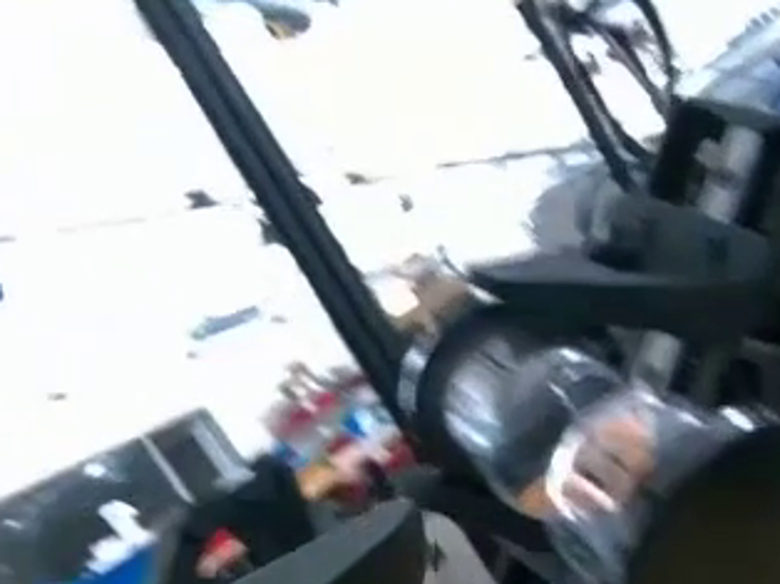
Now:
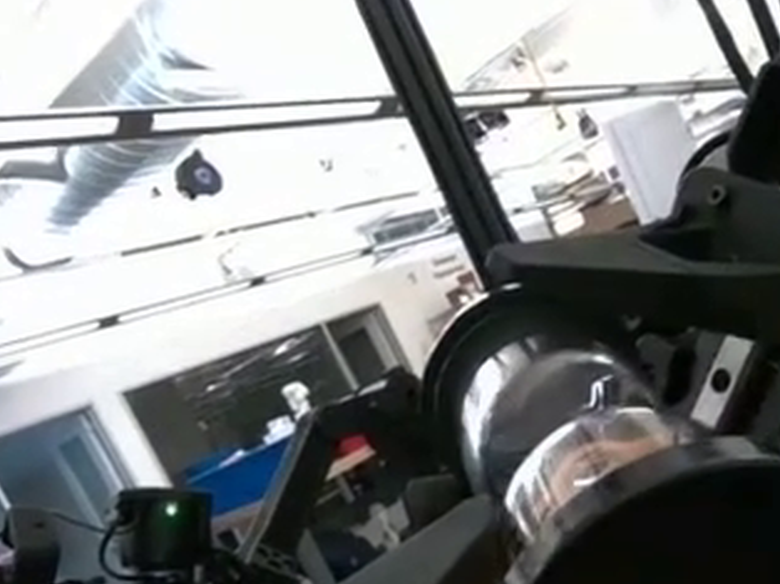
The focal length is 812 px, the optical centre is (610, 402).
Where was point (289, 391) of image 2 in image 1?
[108, 512]
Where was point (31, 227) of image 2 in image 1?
out of view
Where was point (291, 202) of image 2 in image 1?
[91, 307]
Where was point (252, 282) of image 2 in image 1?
[52, 398]
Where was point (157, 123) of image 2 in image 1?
out of view
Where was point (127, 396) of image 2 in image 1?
out of view
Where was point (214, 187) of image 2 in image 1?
out of view
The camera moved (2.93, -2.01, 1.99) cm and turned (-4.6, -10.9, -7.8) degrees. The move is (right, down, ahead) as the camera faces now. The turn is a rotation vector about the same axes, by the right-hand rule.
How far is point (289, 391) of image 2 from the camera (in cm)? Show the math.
In image 1: (108, 512)
Lens distortion: small
Without the rotation = (108, 512) rotated by (4.6, 10.9, 7.8) degrees = (298, 387)
Parallax in x = 298 − 289 = 9 px, too small to triangulate
Depth ≈ 512.6 cm
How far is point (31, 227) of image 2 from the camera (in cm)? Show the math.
In image 1: out of view, so can't triangulate
Depth ≈ 452.2 cm
